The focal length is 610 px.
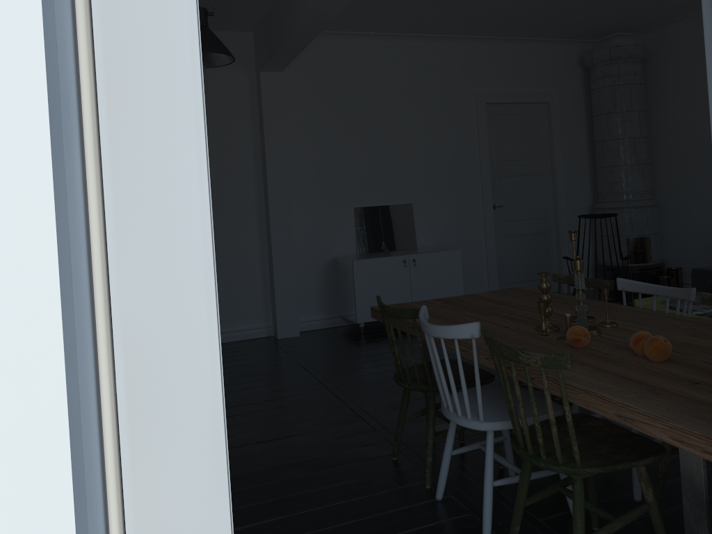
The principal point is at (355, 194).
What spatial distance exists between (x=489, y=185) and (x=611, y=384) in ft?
17.7

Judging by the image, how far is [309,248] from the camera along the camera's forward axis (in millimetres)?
6390

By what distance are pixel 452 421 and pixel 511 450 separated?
1.73 feet

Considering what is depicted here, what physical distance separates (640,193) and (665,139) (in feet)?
2.41

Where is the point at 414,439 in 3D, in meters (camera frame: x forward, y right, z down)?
(3.33, 0.32, 1.33)

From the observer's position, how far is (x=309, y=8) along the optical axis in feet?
14.4

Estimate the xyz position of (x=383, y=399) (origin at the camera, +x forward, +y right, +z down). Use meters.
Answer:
(4.04, 0.18, 1.35)

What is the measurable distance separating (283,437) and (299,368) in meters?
1.44

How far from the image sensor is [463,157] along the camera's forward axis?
7.07m

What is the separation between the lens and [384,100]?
6746 mm

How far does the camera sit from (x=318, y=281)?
21.0 feet

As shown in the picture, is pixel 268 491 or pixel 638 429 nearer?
pixel 638 429

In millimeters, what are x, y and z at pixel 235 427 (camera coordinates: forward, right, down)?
(3712, -731, 1414)

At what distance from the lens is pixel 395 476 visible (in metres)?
2.92

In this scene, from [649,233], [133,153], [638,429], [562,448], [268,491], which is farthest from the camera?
[649,233]

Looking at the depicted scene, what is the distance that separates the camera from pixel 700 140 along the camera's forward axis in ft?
22.3

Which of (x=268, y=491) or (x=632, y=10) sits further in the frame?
(x=632, y=10)

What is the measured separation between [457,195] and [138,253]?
6864 mm

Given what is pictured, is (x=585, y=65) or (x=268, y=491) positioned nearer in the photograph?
(x=268, y=491)

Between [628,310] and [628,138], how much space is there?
4.80m

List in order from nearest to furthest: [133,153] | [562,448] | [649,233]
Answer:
[133,153] → [562,448] → [649,233]

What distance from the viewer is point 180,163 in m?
0.29

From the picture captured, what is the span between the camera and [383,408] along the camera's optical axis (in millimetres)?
3860
